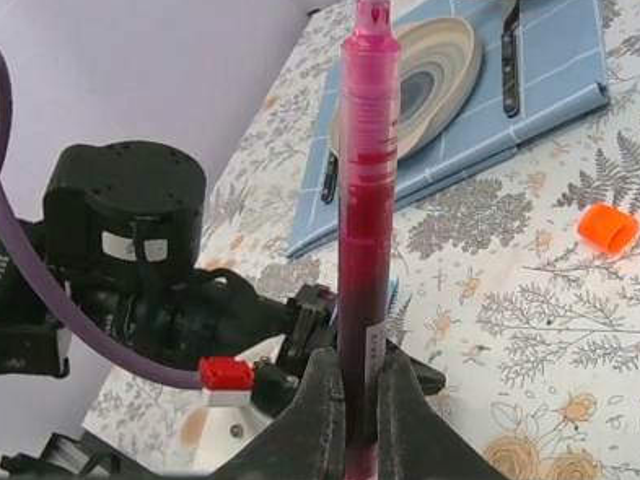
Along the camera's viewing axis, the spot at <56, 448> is 83.2 cm out.
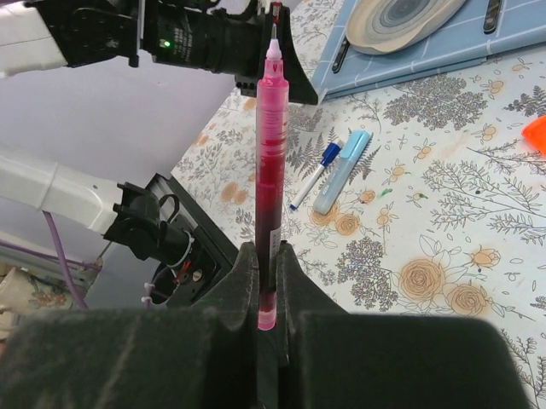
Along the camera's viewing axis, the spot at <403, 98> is 42.2 cm out.
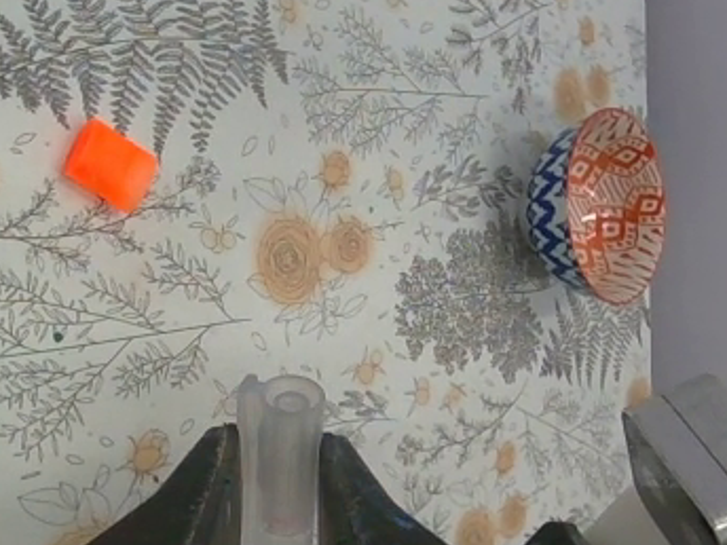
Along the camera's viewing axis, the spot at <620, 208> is 56.8 cm out.
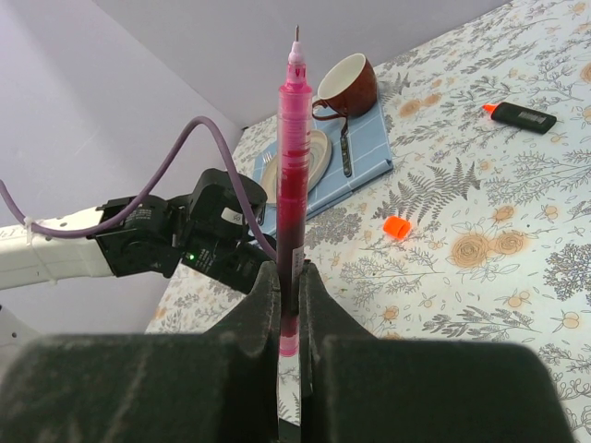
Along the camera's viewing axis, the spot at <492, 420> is 3.0 cm out.
